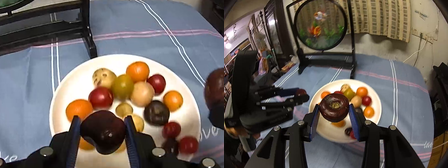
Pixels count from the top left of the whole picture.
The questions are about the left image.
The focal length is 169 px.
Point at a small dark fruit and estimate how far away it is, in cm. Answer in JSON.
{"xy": [103, 132], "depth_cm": 10.5}
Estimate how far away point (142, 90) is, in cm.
27.8
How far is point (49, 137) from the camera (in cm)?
25.8
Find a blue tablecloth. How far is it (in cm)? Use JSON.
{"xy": [5, 111], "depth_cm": 28.1}
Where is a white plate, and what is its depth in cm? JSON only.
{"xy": [71, 91], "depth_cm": 29.7}
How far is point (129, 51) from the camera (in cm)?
38.9
